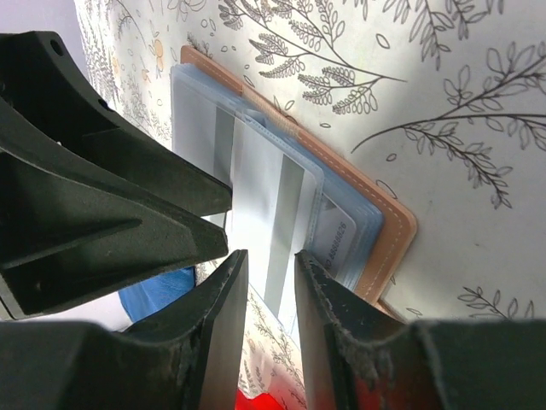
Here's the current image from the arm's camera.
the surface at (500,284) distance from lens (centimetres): 9.7
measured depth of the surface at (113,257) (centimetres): 14.6
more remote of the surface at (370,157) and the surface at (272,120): surface at (272,120)
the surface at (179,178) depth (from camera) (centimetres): 18.5
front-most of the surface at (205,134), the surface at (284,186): surface at (284,186)
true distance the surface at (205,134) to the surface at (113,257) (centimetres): 8.5
